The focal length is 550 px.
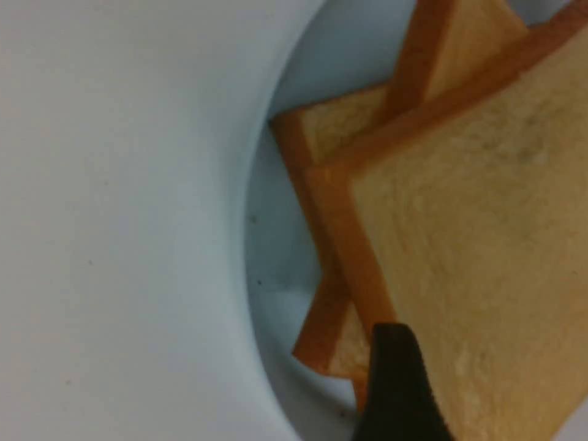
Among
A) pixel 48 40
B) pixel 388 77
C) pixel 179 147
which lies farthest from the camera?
pixel 388 77

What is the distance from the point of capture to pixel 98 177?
0.144 meters

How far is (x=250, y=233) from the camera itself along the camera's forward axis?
167 mm

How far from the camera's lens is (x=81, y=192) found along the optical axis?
0.141m

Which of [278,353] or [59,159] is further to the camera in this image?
[278,353]

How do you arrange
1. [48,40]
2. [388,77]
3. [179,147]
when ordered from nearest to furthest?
1. [48,40]
2. [179,147]
3. [388,77]

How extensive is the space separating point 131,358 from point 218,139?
2.61 inches

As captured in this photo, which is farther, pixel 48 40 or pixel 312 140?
pixel 312 140

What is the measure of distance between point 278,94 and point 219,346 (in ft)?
0.256

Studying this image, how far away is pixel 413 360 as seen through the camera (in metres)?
0.098

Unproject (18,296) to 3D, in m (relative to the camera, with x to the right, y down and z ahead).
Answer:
(-0.067, 0.018, 0.135)

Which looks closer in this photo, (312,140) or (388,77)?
(312,140)

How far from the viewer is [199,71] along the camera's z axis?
157 millimetres

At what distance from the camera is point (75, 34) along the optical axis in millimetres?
138

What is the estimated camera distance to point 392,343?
10.4 cm

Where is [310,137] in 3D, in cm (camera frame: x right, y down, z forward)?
(0.5, -2.4, 15.7)

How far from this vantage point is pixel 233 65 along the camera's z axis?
16.3cm

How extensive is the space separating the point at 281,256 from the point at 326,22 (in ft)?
0.236

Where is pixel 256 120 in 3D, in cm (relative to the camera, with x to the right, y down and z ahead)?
(-1.1, -3.0, 16.8)

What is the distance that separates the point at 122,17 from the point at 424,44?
85 millimetres

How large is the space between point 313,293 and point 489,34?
9.7 cm

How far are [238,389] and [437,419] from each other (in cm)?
9.9

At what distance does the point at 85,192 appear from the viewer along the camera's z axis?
0.466 feet
